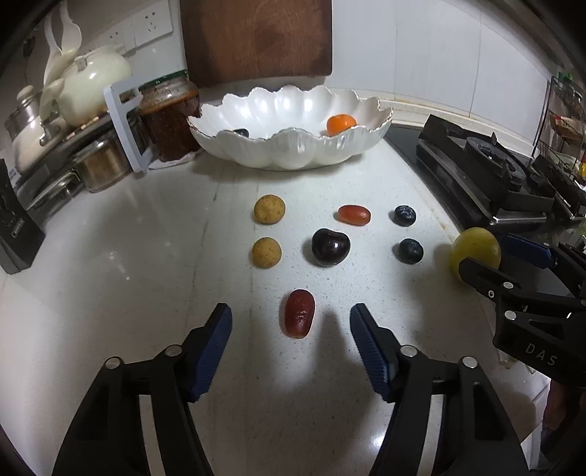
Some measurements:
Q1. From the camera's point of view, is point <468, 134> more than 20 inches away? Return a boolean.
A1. false

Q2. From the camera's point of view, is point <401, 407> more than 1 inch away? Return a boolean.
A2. true

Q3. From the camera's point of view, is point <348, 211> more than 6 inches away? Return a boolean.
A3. true

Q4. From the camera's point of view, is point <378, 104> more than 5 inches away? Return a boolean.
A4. true

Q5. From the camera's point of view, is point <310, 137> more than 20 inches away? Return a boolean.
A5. false

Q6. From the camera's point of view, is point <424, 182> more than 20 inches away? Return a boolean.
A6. false

